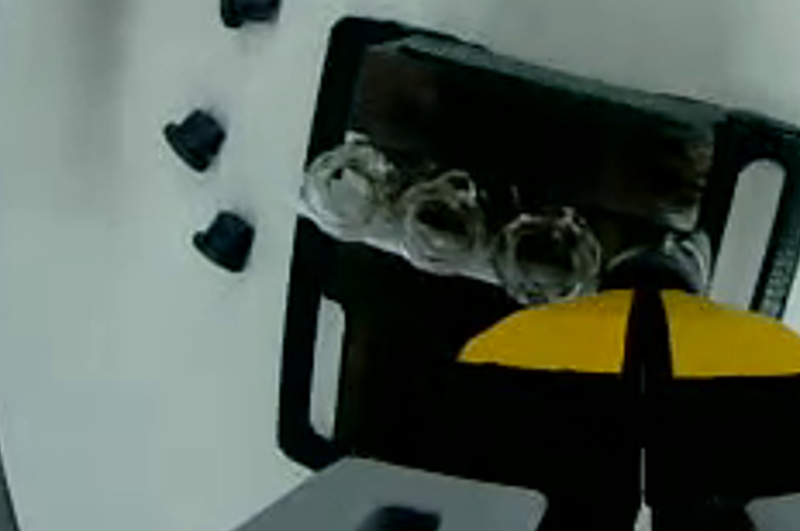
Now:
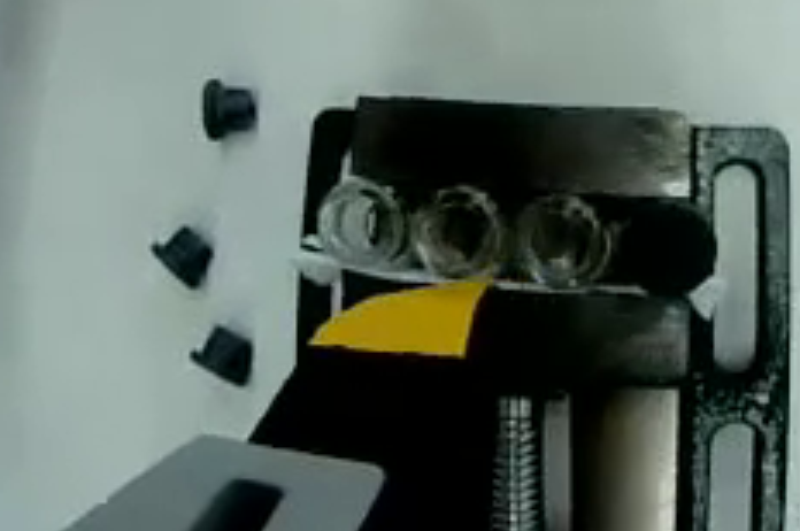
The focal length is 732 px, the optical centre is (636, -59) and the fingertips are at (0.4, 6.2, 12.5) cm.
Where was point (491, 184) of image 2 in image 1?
[487, 176]
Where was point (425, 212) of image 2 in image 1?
[417, 190]
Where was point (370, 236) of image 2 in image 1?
[359, 209]
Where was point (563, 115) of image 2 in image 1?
[582, 103]
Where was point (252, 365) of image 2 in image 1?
[250, 254]
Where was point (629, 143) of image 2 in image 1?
[650, 163]
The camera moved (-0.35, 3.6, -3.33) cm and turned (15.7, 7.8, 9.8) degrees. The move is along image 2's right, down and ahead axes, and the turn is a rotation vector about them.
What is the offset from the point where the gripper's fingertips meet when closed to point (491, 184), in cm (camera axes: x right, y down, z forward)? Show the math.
Match in image 1: (487, 176)
Lens distortion: small
Without the rotation = (487, 176) rotated by (-15.7, -7.8, -9.8) degrees = (419, 477)
Shift in y = 477 - 184 = 293 px
Pixels from centre = 477 - (-59) = 536 px
Depth = (focal length × move down - pixels from centre × move ahead) / shift = (732 × 3.6 - 536 × (-3.33)) / 293 = (2635.2 - (-1784.88)) / 293 = 4420.08 / 293 = 15.1 cm
Right of the camera ≈ -3.2 cm
Down from the camera ≈ 5.3 cm
Offset = (right, down, depth) - fingertips = (-3.2, 5.3, 15.1) - (0.4, 6.2, 12.5) = (-3.6, -0.9, 2.6) cm
Between the fingers? no
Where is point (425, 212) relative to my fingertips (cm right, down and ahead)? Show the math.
Match in image 1: (417, 190)
Lens distortion: large, but it has little effect on this depth
Without the rotation = (417, 190) rotated by (-15.7, -7.8, -9.8) degrees = (333, 519)
Shift in y = 519 - 212 = 307 px
Pixels from centre = 519 - (-59) = 578 px
Depth = (focal length × move down - pixels from centre × move ahead) / shift = (732 × 3.6 - 578 × (-3.33)) / 307 = (2635.2 - (-1924.74)) / 307 = 4559.94 / 307 = 14.9 cm
Right of the camera ≈ -4.6 cm
Down from the camera ≈ 6.0 cm
Offset = (right, down, depth) - fingertips = (-4.6, 6.0, 14.9) - (0.4, 6.2, 12.5) = (-5.0, -0.2, 2.4) cm
Between the fingers? no
